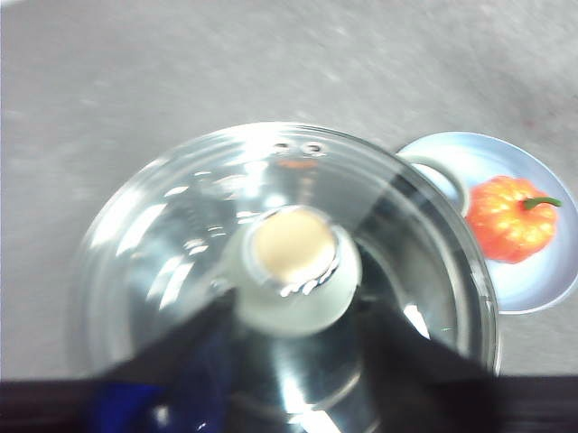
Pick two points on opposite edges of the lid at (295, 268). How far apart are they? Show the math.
Actual span ≈ 24.8 cm
Endpoints: (84, 242), (492, 293)
Span in pixels = √((492 - 84)² + (293 - 242)²) = 411 px
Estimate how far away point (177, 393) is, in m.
0.083
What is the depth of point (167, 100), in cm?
48.8
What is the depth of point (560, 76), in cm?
54.2
